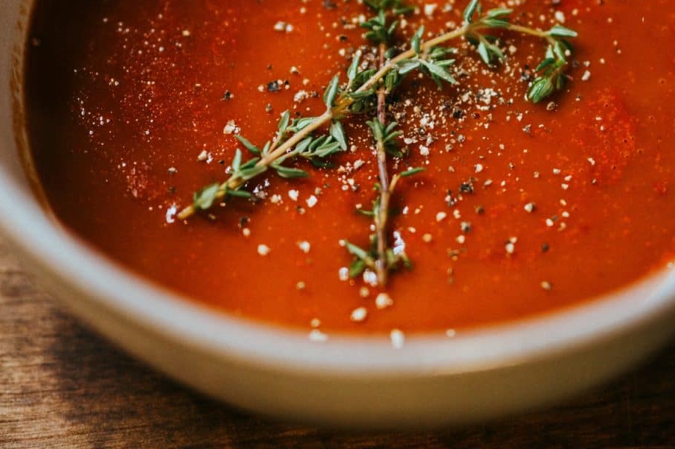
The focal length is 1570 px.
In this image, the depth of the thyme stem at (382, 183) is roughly 0.216 meters.
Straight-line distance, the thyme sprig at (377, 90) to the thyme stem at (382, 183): 0.015 meters.
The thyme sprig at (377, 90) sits 0.224 meters from the camera.
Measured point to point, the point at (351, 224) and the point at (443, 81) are 0.026 meters apart.
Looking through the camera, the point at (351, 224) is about 0.217 meters away.
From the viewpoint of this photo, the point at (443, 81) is 0.229 meters away.
